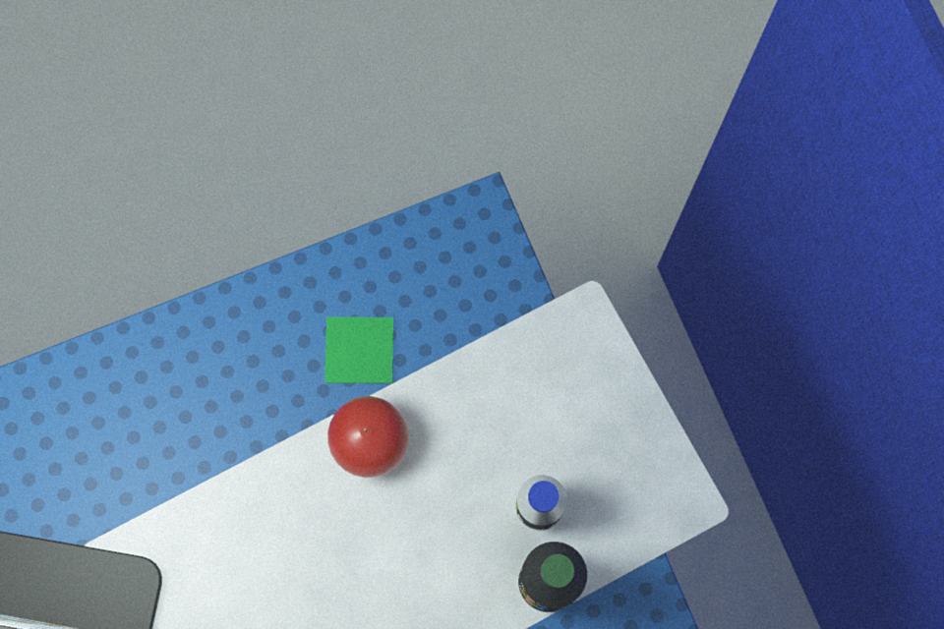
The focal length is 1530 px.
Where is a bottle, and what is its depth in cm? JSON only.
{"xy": [553, 577], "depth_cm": 140.2}
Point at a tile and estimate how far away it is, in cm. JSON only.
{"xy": [359, 350], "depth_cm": 163.3}
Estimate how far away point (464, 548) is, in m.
1.588
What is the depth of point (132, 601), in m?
1.567
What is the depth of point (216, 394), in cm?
162.6
